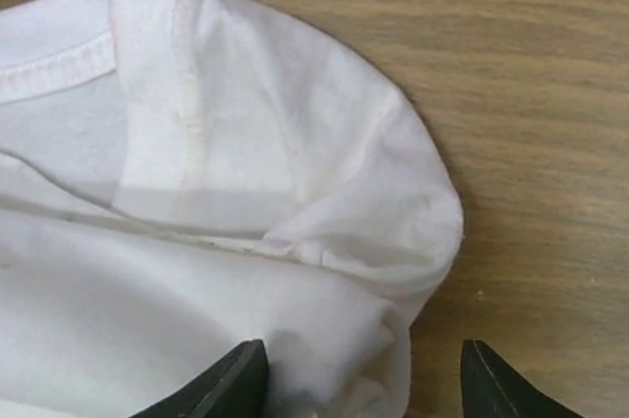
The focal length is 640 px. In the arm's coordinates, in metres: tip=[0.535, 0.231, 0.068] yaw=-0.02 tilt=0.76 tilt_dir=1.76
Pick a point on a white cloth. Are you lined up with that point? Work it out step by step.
White cloth: at (132, 172)
Spot straight below the gripper: (361, 356)
Gap right in the picture ~ -0.082 m
Gap up in the picture ~ 0.044 m
Picture right, in the arm's axes = (cos(yaw), sin(yaw)) = (cos(-0.02), sin(-0.02)) = (1.000, -0.020)
Picture up, in the arm's axes = (-sin(yaw), cos(yaw)) = (0.020, 1.000)
Move = gap right * picture right + gap up * picture up = -0.082 * (1.000, -0.020) + 0.044 * (0.020, 1.000) = (-0.081, 0.046) m
Goal = tip + move = (0.535, 0.231) + (-0.081, 0.046) = (0.454, 0.277) m
Distance to move = sqrt((-0.081)**2 + 0.046**2) = 0.093 m
Lined up (within 0.02 m)? 0.093 >= 0.02, so no
